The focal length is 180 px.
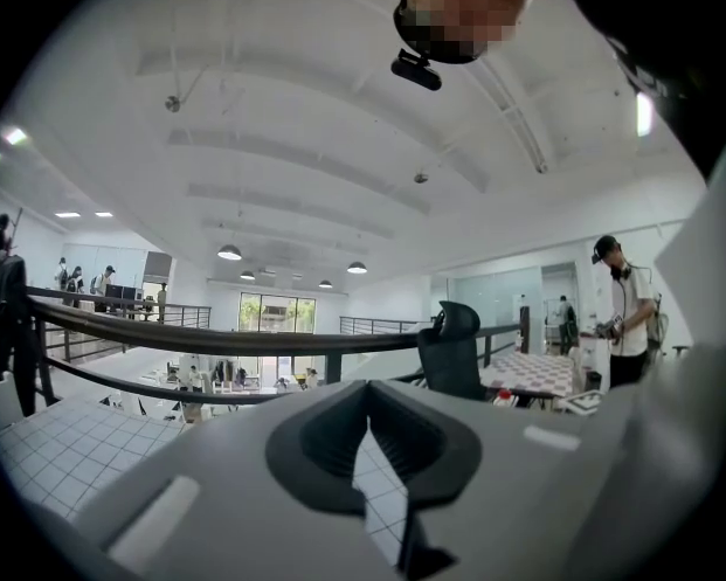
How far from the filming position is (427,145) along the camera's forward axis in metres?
2.07

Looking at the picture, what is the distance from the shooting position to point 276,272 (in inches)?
219.74

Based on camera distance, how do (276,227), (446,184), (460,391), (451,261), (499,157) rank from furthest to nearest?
1. (276,227)
2. (451,261)
3. (446,184)
4. (499,157)
5. (460,391)

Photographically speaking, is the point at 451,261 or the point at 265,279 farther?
the point at 265,279

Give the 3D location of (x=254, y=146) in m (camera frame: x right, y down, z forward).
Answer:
(-1.790, -2.395, 2.171)

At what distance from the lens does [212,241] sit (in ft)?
14.66

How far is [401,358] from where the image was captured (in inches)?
90.25

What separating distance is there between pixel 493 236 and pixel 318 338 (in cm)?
358.2

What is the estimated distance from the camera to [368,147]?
2.44 metres

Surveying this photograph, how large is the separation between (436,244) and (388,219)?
4.581 feet

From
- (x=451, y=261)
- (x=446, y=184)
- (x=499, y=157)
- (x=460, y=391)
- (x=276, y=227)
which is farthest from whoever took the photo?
(x=276, y=227)

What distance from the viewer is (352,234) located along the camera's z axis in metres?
4.89

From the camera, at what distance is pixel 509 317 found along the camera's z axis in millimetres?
3849

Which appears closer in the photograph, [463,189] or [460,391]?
[460,391]

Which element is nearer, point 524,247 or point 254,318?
point 524,247

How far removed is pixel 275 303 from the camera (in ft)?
18.82

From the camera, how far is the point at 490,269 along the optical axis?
4.33m

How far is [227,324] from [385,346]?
20.884 ft

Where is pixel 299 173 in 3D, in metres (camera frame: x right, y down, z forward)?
(-1.202, -2.246, 2.921)

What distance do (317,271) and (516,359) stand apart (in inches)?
235.04

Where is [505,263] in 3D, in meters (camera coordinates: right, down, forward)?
(3.725, -0.718, 3.865)

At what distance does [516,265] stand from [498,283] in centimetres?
68.3

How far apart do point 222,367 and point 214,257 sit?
359.7 cm
